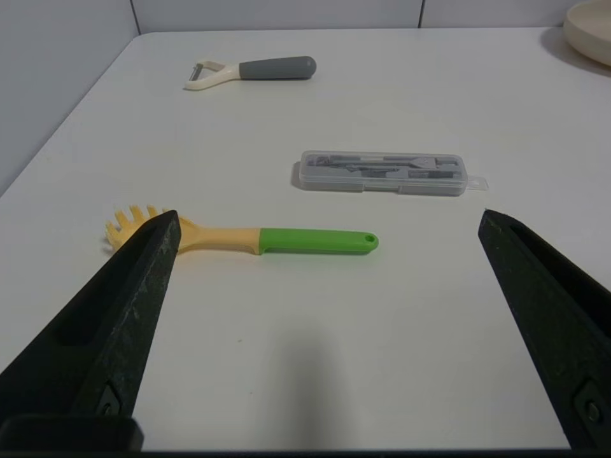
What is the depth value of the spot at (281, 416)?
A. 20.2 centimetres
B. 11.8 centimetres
A.
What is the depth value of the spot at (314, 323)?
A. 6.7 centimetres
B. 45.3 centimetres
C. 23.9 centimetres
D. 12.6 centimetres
C.
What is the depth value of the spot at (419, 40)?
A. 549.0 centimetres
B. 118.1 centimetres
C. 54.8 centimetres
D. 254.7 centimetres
C.
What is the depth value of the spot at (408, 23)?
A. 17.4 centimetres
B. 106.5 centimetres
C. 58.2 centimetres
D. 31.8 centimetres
C.
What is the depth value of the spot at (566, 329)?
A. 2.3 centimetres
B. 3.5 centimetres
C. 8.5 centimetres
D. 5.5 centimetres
C.
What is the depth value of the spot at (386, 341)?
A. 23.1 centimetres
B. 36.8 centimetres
A.
